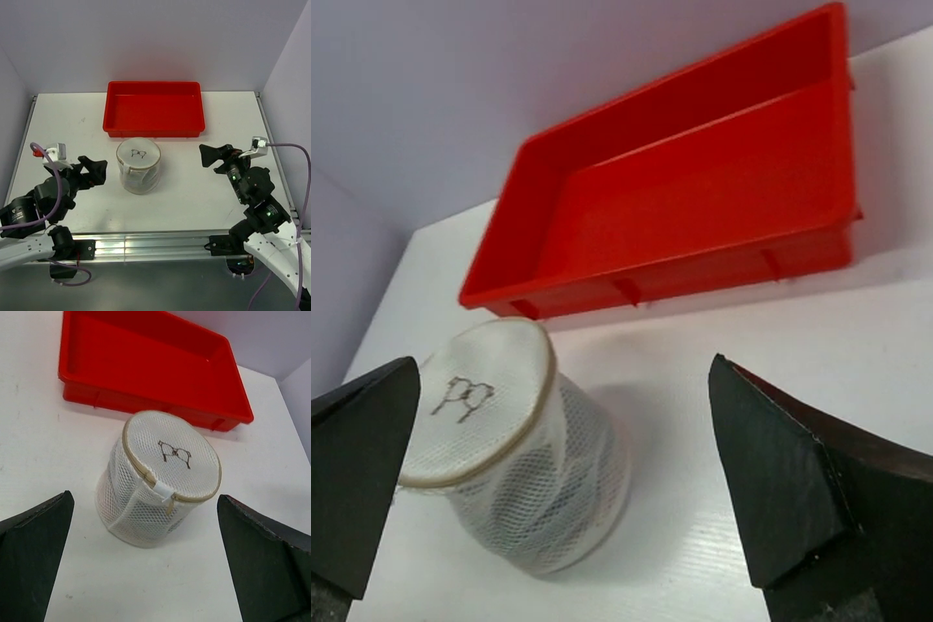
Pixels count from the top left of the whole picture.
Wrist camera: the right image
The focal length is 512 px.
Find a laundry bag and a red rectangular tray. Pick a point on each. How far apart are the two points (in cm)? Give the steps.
Laundry bag: at (517, 454), depth ≈ 34.9 cm
Red rectangular tray: at (699, 194), depth ≈ 57.0 cm
Gap across the image ≈ 28.7 cm
Depth gap = 57.0 - 34.9 = 22.1 cm
Total distance = √(gap across the image² + depth gap²) = √(28.7² + 22.1²) = 36.2 cm
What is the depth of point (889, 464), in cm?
7.5
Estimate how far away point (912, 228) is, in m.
0.403
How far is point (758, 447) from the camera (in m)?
0.108
